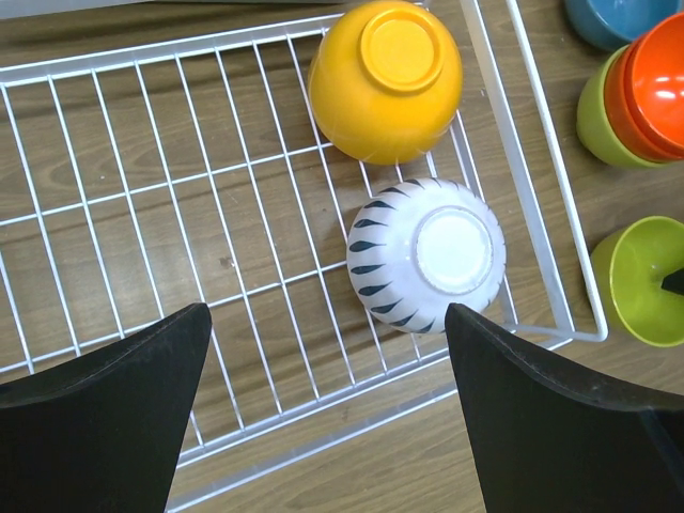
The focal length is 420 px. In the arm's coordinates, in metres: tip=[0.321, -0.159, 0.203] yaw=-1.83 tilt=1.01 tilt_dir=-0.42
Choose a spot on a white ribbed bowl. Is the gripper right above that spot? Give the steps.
White ribbed bowl: pixel (428, 251)
Going straight down, the gripper lands at: (277, 312)
Error right in the image ~ 0.082 m
Error up in the image ~ 0.037 m
Image right, in the arm's axes = (cos(yaw), sin(yaw)) = (cos(-1.83), sin(-1.83)) = (-0.256, -0.967)
Image up, in the arm's axes = (-sin(yaw), cos(yaw)) = (0.967, -0.256)
Move = error right * image right + error up * image up = 0.082 * (-0.256, -0.967) + 0.037 * (0.967, -0.256) = (0.015, -0.089) m
Target = tip + move = (0.321, -0.159) + (0.015, -0.089) = (0.336, -0.248) m
Length of the move = sqrt(0.015**2 + (-0.089)**2) = 0.090 m
Lined up (within 0.02 m)? 0.090 >= 0.02, so no
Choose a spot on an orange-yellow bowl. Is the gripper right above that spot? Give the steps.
Orange-yellow bowl: pixel (387, 80)
Going straight down, the gripper lands at: (277, 312)
Error right in the image ~ 0.053 m
Error up in the image ~ 0.138 m
Image right, in the arm's axes = (cos(yaw), sin(yaw)) = (cos(-1.83), sin(-1.83)) = (-0.256, -0.967)
Image up, in the arm's axes = (-sin(yaw), cos(yaw)) = (0.967, -0.256)
Move = error right * image right + error up * image up = 0.053 * (-0.256, -0.967) + 0.138 * (0.967, -0.256) = (0.120, -0.087) m
Target = tip + move = (0.321, -0.159) + (0.120, -0.087) = (0.441, -0.246) m
Length of the move = sqrt(0.120**2 + (-0.087)**2) = 0.148 m
Lined up (within 0.02 m)? 0.148 >= 0.02, so no
